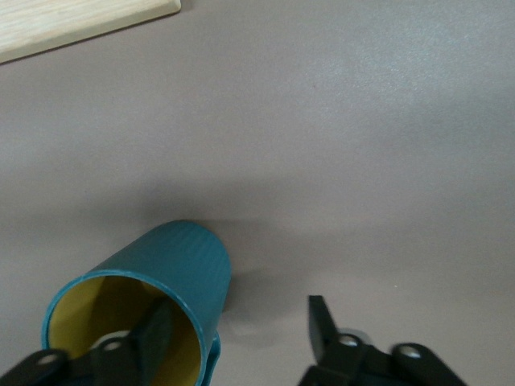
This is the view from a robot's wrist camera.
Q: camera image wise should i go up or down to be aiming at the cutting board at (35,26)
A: Up
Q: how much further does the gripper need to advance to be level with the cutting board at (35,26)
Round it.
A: 0.06m
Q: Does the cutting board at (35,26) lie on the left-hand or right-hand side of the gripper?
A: Left
